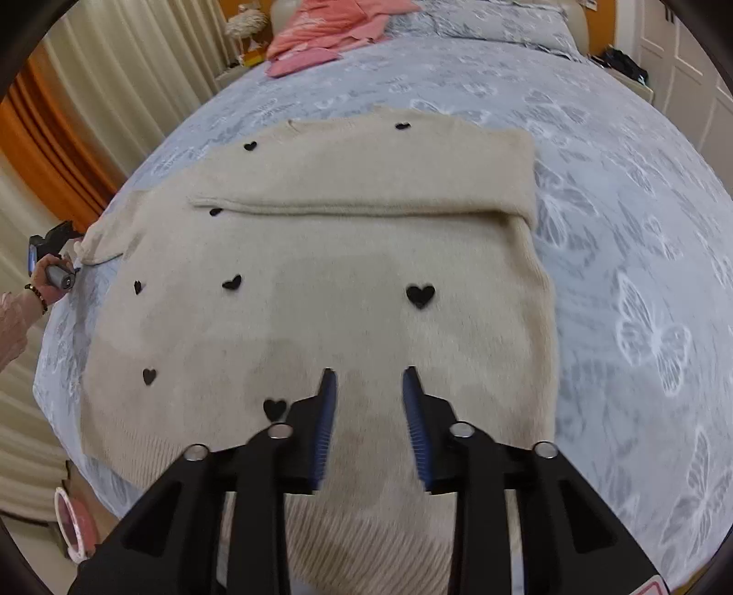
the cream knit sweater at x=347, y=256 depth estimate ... 22 centimetres.
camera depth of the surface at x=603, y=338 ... 16 centimetres.
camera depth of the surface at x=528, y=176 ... 23 centimetres.
